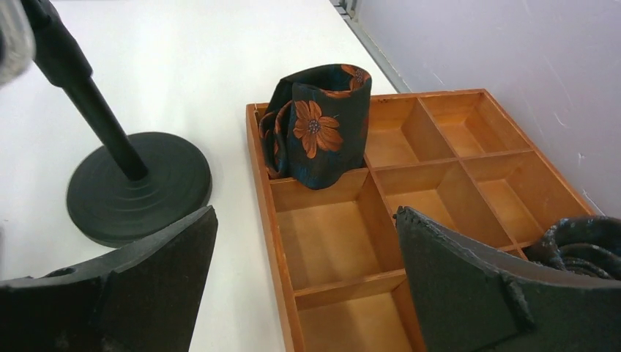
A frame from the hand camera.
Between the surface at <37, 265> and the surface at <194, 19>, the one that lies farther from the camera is the surface at <194, 19>.
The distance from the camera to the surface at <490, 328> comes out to 73 mm.
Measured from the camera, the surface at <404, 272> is 204 mm away.
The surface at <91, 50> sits 379 mm from the camera.
